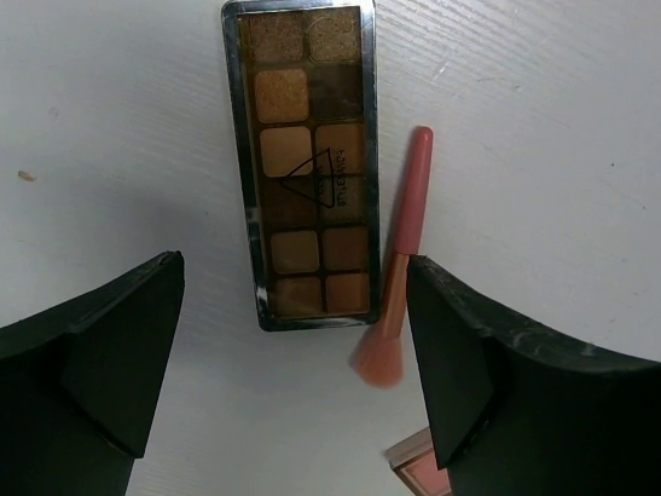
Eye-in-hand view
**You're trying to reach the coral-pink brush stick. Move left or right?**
Right.

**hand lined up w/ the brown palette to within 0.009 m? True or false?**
False.

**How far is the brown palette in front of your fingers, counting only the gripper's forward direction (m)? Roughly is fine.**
~0.04 m.

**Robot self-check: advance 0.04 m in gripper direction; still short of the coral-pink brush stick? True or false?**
False.

